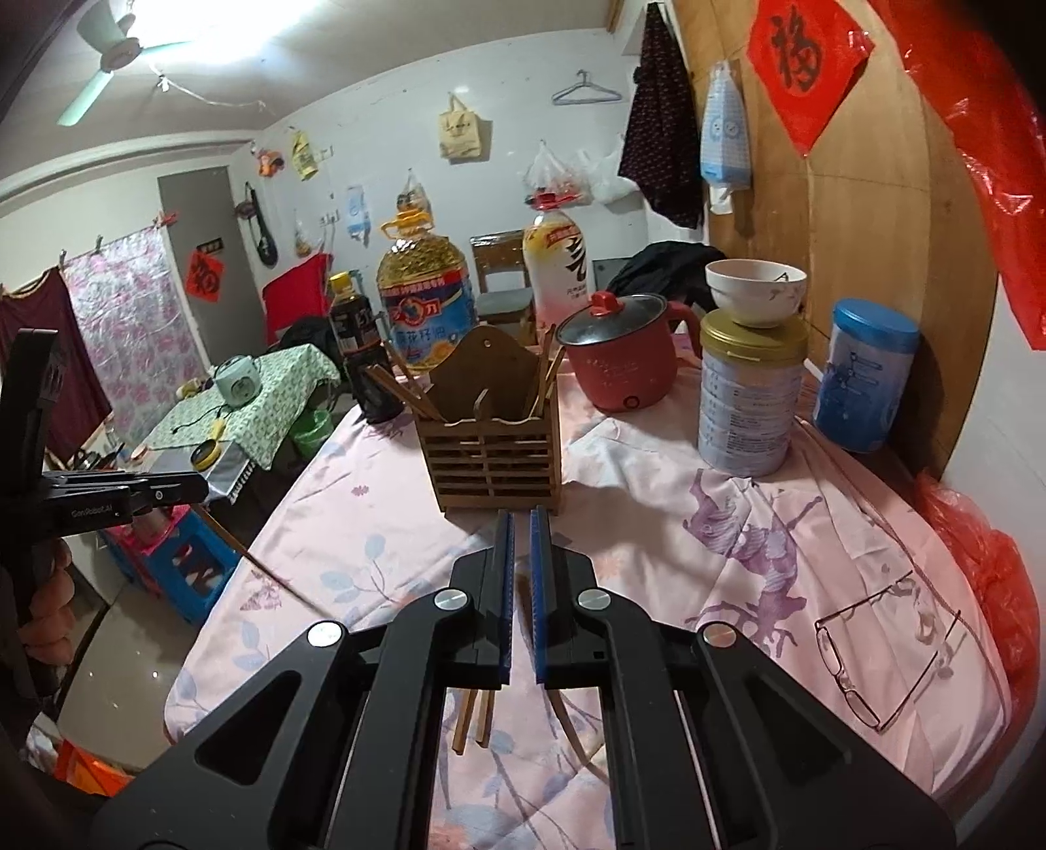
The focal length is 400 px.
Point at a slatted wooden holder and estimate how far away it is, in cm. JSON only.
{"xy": [481, 461], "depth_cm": 42.1}
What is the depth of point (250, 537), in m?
1.528
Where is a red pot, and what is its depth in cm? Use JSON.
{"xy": [619, 340], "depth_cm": 49.8}
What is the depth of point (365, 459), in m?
0.591
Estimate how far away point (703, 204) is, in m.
1.119
